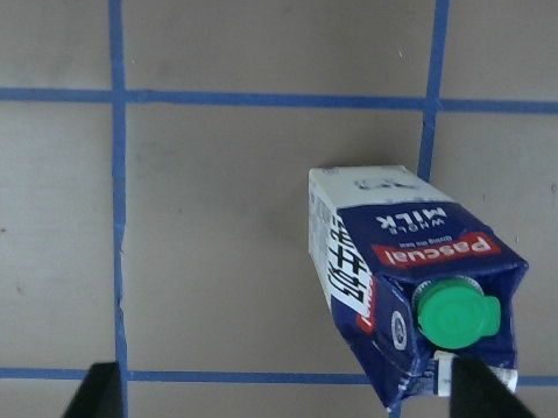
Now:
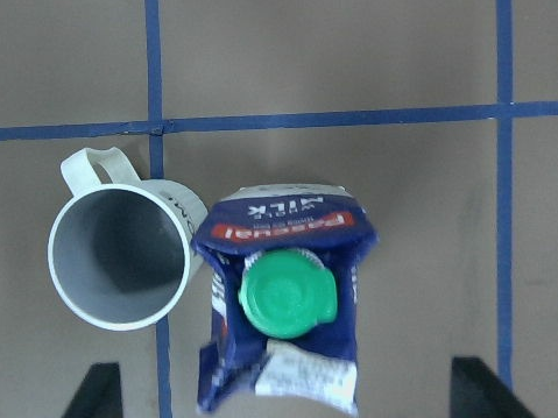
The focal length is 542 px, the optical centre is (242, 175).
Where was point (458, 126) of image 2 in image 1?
out of view
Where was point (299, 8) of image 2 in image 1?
out of view
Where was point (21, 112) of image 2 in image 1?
out of view
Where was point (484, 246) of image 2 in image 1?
out of view
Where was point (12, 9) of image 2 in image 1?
out of view
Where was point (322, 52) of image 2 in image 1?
out of view
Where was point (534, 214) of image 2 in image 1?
out of view
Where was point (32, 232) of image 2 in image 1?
out of view
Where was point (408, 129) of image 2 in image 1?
out of view
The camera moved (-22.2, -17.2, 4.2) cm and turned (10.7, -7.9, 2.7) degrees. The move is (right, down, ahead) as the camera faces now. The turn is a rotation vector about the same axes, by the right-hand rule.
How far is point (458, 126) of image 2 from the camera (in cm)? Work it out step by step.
Same point in image 1: out of view, so can't triangulate
Estimated depth ≈ 36.9 cm
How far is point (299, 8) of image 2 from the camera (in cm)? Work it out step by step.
Same point in image 1: out of view, so can't triangulate
Estimated depth ≈ 37.6 cm
